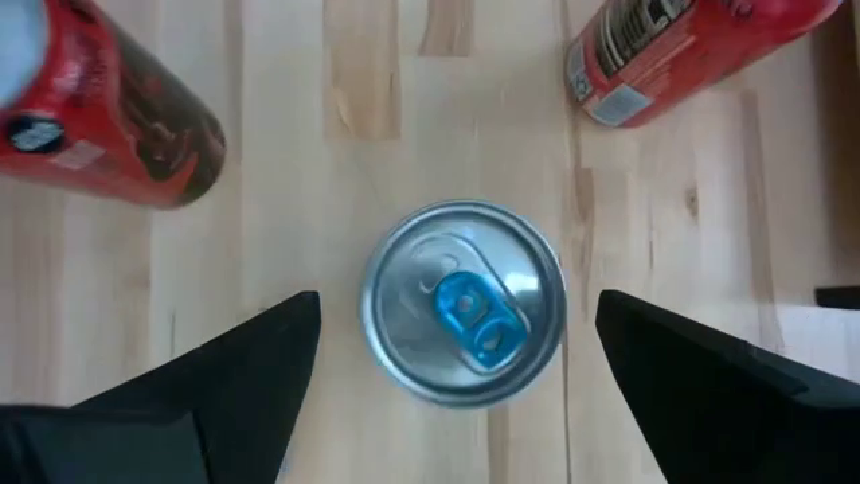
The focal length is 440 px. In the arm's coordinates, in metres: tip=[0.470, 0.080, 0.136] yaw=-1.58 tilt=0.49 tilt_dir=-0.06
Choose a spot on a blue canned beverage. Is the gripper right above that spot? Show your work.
Blue canned beverage: at (464, 301)
Where the gripper would land: (470, 313)
Gap right in the image ≈ -0.002 m
Gap up in the image ≈ 0.003 m
Image right, in the arm's axes = (cos(yaw), sin(yaw)) = (cos(-1.58), sin(-1.58)) = (-0.009, -1.000)
Image up, in the arm's axes = (-sin(yaw), cos(yaw)) = (1.000, -0.009)
Move = gap right × image right + gap up × image up = -0.002 × (-0.009, -1.000) + 0.003 × (1.000, -0.009) = (0.003, 0.002) m
New position = tip + move = (0.470, 0.080) + (0.003, 0.002) = (0.473, 0.082) m
Distance to move = √(0.003² + 0.002²) = 0.004 m
Lined up (within 0.02 m)? 0.004 < 0.02, so yes
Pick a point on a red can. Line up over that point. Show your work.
Red can: at (659, 47)
Where the gripper would land: (470, 313)
Gap right in the image ≈ 0.085 m
Gap up in the image ≈ 0.105 m
Image right, in the arm's axes = (cos(yaw), sin(yaw)) = (cos(-1.58), sin(-1.58)) = (-0.009, -1.000)
Image up, in the arm's axes = (-sin(yaw), cos(yaw)) = (1.000, -0.009)
Move = gap right × image right + gap up × image up = 0.085 × (-0.009, -1.000) + 0.105 × (1.000, -0.009) = (0.104, -0.086) m
New position = tip + move = (0.470, 0.080) + (0.104, -0.086) = (0.574, -0.006) m
Distance to move = √(0.104² + (-0.086)²) = 0.135 m
Lined up to begin with (within 0.02 m)? 0.135 ≥ 0.02, so no
